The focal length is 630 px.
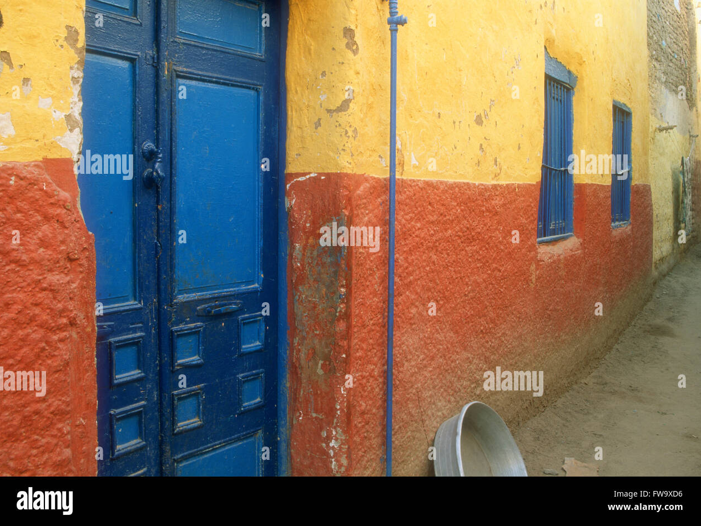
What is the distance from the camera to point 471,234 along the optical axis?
13.0ft

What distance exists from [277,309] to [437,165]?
4.02 ft

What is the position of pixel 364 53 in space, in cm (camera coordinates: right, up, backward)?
(7, 99, -299)

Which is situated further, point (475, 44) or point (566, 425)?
point (566, 425)

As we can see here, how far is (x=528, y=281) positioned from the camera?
480cm

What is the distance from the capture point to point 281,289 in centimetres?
314

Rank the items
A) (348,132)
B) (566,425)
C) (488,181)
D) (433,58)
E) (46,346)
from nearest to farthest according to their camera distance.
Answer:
(46,346)
(348,132)
(433,58)
(488,181)
(566,425)

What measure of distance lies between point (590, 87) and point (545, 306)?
8.38 ft

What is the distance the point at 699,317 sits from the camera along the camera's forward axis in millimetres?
8428

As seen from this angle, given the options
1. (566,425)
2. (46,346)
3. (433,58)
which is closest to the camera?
(46,346)

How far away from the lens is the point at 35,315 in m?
1.82

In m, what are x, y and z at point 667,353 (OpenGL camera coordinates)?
(3.58, -1.02, -7.16)

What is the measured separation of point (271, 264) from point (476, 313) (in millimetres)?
1558

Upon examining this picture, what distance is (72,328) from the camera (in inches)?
75.7

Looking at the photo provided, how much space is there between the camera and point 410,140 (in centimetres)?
333

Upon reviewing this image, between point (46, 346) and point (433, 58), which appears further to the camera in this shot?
point (433, 58)

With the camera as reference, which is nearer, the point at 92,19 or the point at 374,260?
the point at 92,19

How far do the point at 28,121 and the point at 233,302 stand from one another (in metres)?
1.33

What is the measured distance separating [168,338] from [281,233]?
0.78 m

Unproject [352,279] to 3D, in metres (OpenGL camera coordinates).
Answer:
(0.01, -0.08, -2.96)

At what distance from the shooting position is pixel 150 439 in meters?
2.62

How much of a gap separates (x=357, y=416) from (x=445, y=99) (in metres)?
1.85

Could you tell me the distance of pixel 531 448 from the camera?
15.0 ft
